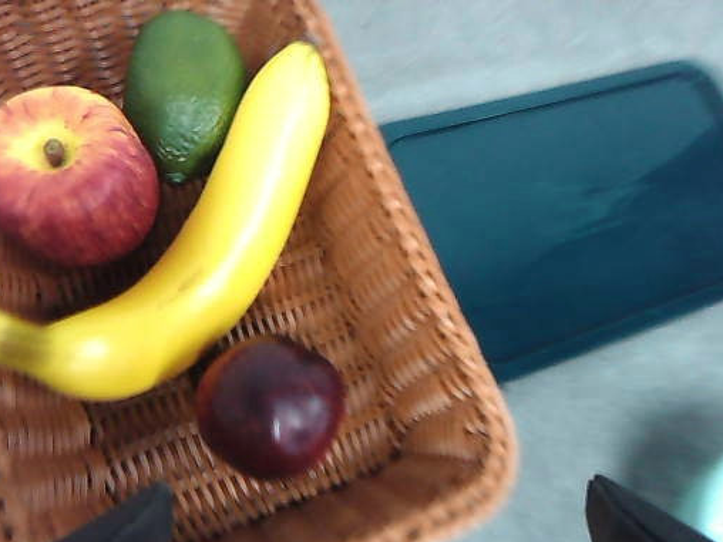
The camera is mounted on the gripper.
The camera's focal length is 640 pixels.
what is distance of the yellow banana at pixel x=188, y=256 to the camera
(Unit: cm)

Maybe 28.0cm.

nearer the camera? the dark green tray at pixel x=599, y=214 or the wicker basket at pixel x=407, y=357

The closer one is the wicker basket.

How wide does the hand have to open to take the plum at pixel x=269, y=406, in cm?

Just about 5.7cm.

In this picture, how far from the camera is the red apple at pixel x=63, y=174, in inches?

About 9.9in from the camera.

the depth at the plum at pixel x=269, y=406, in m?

Estimated at 0.248m.

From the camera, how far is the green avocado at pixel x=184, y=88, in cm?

I'd say 29.0cm.

